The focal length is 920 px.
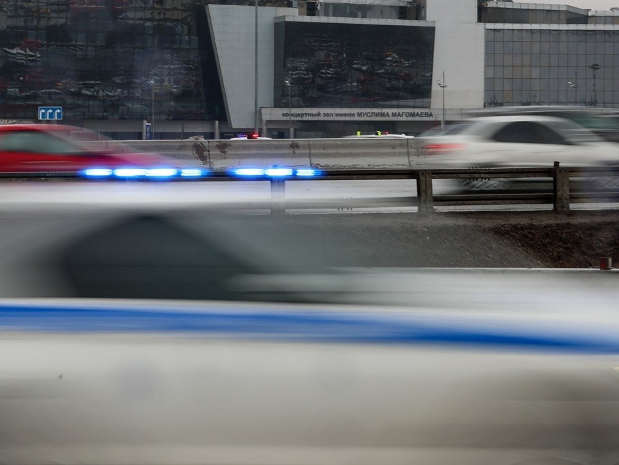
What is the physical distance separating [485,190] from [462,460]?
477 inches

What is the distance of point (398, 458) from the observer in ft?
10.3

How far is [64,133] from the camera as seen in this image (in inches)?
581

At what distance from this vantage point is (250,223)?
377 centimetres

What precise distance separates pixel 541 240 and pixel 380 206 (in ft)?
7.67

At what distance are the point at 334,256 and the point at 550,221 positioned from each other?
378 inches

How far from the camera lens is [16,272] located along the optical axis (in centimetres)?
348

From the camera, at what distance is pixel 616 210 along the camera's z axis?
1398 centimetres

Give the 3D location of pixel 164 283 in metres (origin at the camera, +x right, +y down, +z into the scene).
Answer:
(-0.54, 0.19, 3.40)

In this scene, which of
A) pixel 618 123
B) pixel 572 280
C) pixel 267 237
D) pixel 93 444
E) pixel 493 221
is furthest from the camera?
pixel 618 123

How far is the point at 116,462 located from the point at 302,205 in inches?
407

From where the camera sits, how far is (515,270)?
893cm

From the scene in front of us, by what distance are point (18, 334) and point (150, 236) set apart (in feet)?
2.14

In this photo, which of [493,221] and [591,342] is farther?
[493,221]

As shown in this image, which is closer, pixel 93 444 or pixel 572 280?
pixel 93 444

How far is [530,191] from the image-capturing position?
1415 centimetres

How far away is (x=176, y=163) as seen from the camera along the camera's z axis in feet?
79.4

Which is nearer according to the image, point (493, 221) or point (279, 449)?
point (279, 449)

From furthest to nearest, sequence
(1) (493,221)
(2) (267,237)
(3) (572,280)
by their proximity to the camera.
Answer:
(1) (493,221) > (3) (572,280) > (2) (267,237)

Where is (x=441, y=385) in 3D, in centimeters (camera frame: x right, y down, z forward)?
(45, 52, 318)

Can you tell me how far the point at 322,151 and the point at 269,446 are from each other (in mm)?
23365

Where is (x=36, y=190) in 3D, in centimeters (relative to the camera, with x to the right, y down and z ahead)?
(-133, -21, 443)

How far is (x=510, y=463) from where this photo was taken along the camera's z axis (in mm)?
3211
